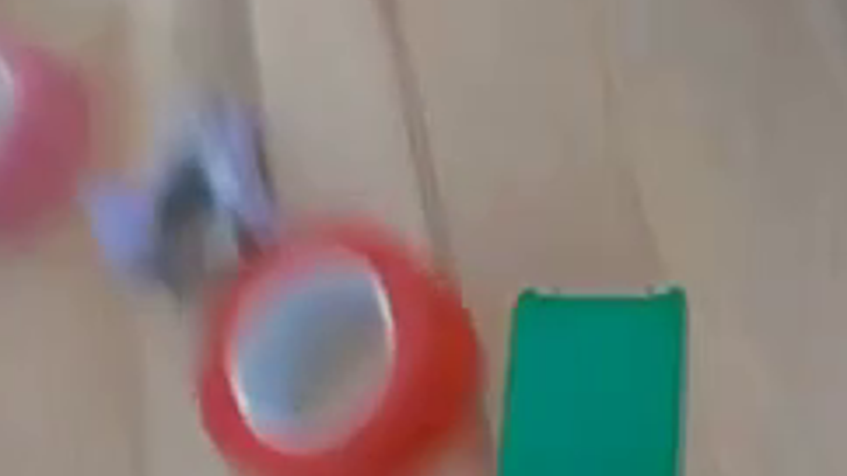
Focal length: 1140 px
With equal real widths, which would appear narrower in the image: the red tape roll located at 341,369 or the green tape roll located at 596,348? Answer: the red tape roll
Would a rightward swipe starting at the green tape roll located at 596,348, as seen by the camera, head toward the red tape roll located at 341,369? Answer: no
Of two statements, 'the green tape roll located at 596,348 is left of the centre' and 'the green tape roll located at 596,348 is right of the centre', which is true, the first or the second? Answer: the second
